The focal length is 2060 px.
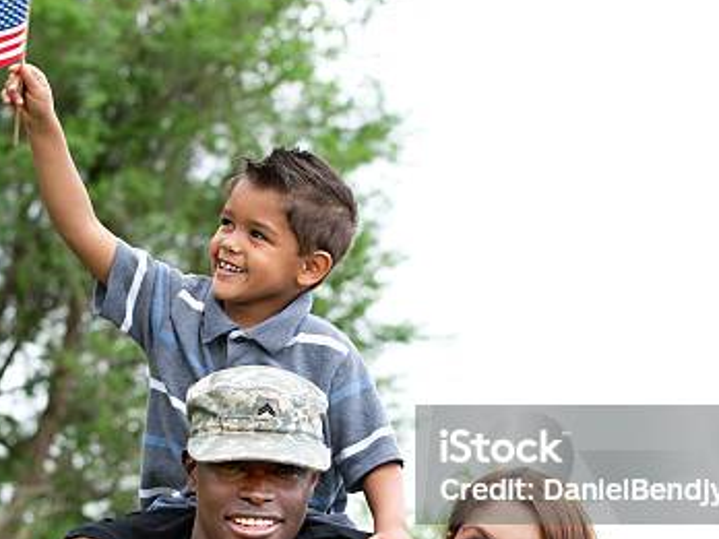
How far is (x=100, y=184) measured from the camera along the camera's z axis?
2458cm

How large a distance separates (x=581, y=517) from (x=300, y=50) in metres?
21.0

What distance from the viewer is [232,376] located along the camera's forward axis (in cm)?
448

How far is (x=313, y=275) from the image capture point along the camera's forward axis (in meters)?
5.07

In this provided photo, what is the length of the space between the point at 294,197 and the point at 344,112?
2120 cm

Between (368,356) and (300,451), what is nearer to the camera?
(300,451)

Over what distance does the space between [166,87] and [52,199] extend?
2057 centimetres

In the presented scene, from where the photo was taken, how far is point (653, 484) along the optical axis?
40.1ft

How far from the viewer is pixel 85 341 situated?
25.1 meters

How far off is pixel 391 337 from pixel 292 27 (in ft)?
13.6

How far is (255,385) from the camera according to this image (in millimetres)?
4428

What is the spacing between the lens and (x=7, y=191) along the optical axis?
25236mm

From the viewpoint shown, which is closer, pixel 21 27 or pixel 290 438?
pixel 290 438

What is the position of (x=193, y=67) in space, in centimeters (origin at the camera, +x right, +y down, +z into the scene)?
(-203, -247, 2523)

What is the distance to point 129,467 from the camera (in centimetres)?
2500

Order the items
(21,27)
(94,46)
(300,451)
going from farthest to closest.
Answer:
(94,46), (21,27), (300,451)

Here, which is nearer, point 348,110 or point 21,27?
point 21,27

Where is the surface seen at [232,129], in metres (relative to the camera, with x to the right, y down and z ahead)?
(-1.56, -1.73, 25.41)

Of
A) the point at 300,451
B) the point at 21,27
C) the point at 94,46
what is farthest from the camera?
the point at 94,46

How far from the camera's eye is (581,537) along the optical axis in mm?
4708

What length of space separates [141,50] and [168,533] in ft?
70.0

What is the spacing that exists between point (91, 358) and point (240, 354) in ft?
66.1

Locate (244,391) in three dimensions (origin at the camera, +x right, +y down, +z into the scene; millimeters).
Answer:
(-245, 261, 4404)
